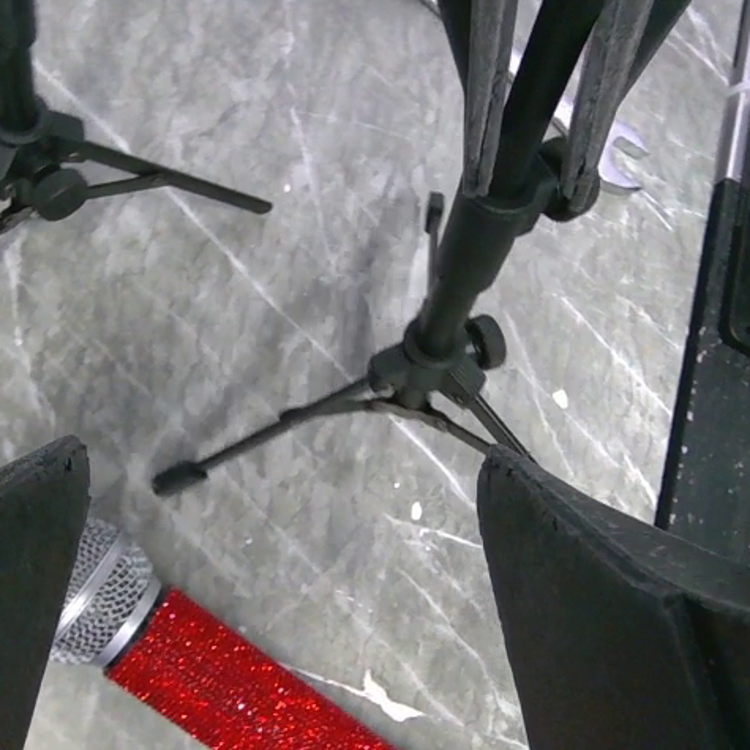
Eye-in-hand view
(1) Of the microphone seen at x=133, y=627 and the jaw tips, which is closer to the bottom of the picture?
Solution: The microphone seen at x=133, y=627
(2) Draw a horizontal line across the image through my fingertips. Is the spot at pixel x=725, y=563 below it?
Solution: Yes
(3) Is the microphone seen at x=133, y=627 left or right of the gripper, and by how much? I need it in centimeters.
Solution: Left by 5.6 centimetres
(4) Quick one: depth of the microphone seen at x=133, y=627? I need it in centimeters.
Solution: 23.7 centimetres
